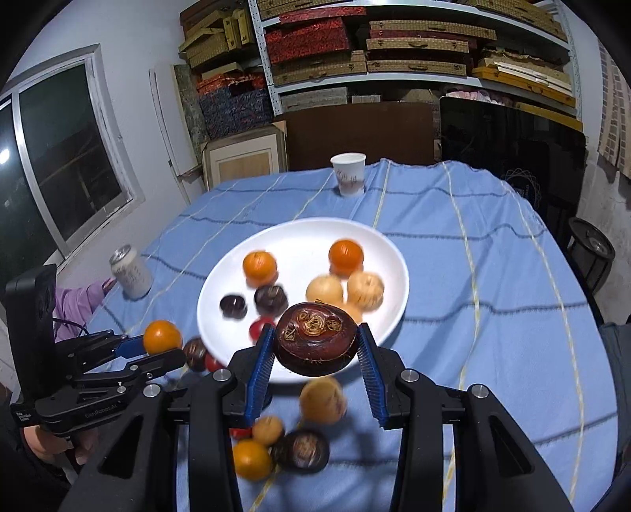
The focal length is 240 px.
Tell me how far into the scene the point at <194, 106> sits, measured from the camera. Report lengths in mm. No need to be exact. It's 1284 millimetres away.
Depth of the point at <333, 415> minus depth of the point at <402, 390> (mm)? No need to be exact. That's about 96 millimetres.
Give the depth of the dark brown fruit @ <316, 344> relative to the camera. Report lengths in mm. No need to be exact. Maybe 106 millimetres.
